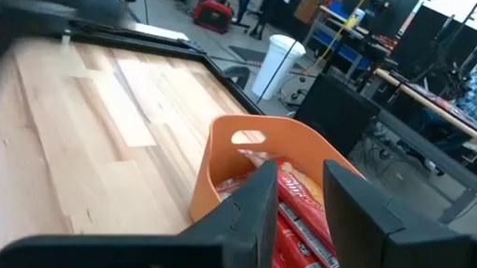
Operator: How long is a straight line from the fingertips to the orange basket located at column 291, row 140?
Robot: 321mm
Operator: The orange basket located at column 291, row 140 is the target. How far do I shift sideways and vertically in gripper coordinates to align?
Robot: right: 12mm, down: 124mm
